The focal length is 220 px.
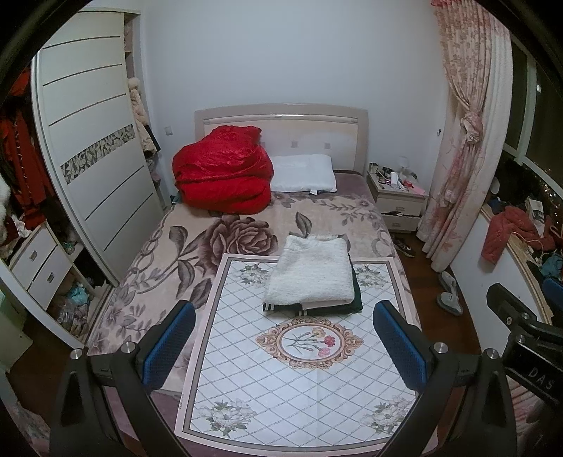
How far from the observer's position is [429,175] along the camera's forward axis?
63.77 inches

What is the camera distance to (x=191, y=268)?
3.063 ft

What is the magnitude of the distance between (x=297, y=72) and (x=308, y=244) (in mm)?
1348

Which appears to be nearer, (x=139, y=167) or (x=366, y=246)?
(x=366, y=246)

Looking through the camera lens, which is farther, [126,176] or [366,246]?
[126,176]

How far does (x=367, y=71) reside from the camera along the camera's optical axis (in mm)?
1180

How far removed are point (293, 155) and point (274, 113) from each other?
0.367 metres

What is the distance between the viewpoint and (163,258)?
97.9 centimetres

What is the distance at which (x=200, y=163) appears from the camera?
3.573 ft

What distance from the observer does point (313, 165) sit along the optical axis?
58.94 inches

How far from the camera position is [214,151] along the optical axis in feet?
3.681

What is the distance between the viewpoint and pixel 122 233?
4.345 ft

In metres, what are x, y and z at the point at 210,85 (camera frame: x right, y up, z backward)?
(-0.576, 1.213, -1.304)

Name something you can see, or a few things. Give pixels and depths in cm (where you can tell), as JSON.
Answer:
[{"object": "dark garment", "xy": [357, 299]}, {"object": "red quilt", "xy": [222, 172], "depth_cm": 110.2}, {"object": "tiled mat", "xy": [303, 380], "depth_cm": 57.0}, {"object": "white sweater", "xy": [311, 271], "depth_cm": 70.2}, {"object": "bed", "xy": [218, 225], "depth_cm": 116.8}, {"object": "white pillow", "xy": [304, 172], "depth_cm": 146.6}]

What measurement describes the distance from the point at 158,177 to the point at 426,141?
8.132 ft

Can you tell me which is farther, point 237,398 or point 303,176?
point 303,176

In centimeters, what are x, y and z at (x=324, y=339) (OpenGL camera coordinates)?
(14.0, -34.4, -67.6)

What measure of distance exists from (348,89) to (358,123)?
287 millimetres
